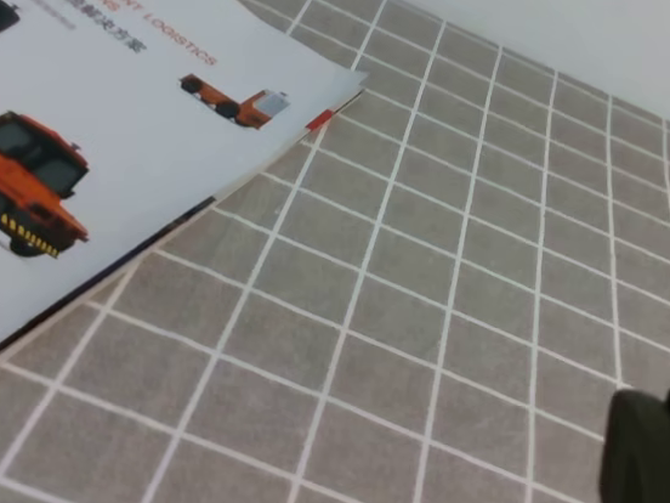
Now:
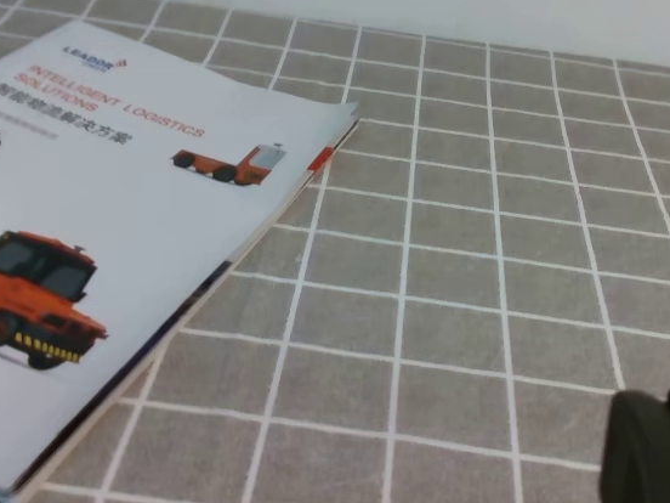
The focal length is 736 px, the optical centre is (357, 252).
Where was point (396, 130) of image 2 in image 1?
[395, 109]
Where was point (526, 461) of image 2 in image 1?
[434, 446]
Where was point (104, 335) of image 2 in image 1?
[85, 238]
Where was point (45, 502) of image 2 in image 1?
[2, 380]
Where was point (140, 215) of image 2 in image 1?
[139, 129]
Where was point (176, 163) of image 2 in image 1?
[183, 86]
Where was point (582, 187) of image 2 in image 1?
[547, 211]
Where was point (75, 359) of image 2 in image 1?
[54, 253]
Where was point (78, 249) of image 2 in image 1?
[74, 147]
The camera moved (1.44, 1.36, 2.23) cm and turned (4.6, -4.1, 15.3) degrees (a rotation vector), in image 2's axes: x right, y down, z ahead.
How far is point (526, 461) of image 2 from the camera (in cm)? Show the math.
In image 1: (434, 446)
Lens distortion: small
Corrected for the turn = (434, 446) rotated by (-4.6, 4.1, -15.3) degrees = (548, 477)
Disparity in x = 548 - 526 = 22 px
Pixels from centre = 548 - 357 = 191 px
Depth = (focal length · move right - pixels from centre · move ahead) / disparity = (736 · 1.44 - 191 · 2.23) / 22 = (1059.84 - 425.93) / 22 = 633.91 / 22 = 28.8 cm
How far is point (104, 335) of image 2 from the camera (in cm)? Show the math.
In image 1: (85, 238)
Lens distortion: small
Corrected for the turn = (85, 238) rotated by (-4.6, 4.1, -15.3) degrees = (155, 360)
Disparity in x = 155 - 104 = 51 px
Pixels from centre = 155 - 357 = -202 px
Depth = (focal length · move right - pixels from centre · move ahead) / disparity = (736 · 1.44 - (-202) · 2.23) / 51 = (1059.84 - (-450.46)) / 51 = 1510.3 / 51 = 29.6 cm
